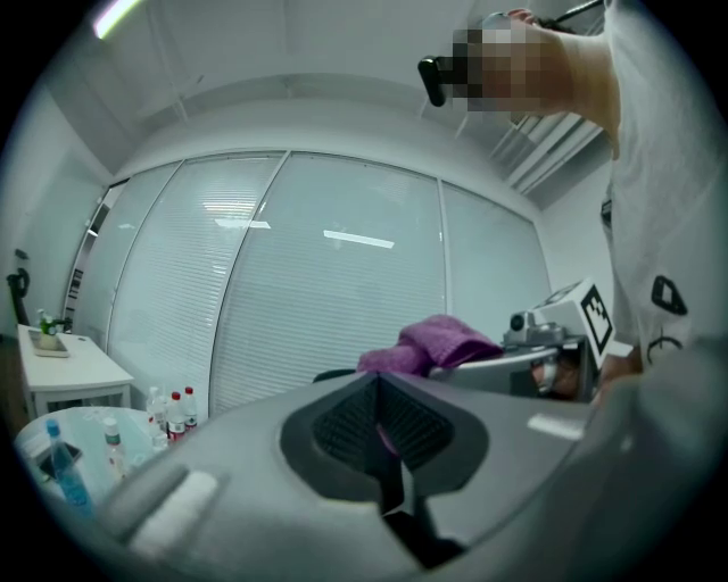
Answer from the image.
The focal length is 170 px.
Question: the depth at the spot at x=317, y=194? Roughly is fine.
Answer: It's roughly 36 in from the lens.

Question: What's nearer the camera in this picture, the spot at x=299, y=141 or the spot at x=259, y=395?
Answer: The closer one is the spot at x=259, y=395.

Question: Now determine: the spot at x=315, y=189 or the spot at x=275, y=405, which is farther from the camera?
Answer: the spot at x=315, y=189

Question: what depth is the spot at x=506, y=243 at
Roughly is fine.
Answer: Approximately 42 in.

